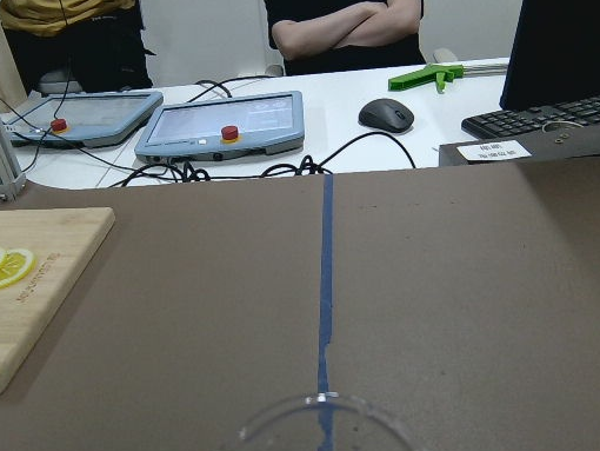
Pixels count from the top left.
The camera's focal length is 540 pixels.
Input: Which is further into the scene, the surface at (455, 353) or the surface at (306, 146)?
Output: surface at (306, 146)
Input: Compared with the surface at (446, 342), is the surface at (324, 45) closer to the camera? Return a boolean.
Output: False
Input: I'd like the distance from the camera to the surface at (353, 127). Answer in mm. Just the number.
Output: 989
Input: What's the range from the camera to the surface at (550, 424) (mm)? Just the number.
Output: 341
